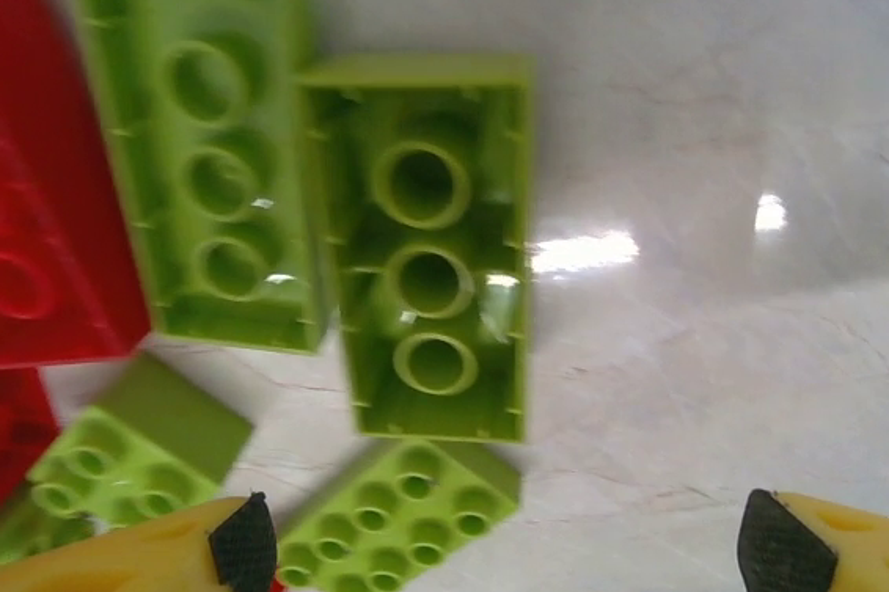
1. Which vertical direction in the frame gets the red lego near (71, 299) over to the lime brick near (413, 496)?
down
2. Is the straight-line separation between the lime green lego near (420, 138) and the gripper's fingertips at most 3 cm?
no
3. Taking the lime green lego near (420, 138) as the reference point, is the red lego near (71, 299) to the right or to the left in the picture?
left
4. So in this frame, is the lime brick near (413, 496) off to the left or the right of the gripper?
left
5. Compared with the lime brick near (413, 496), is the lime green lego near (420, 138) farther from the camera or closer to it?
closer
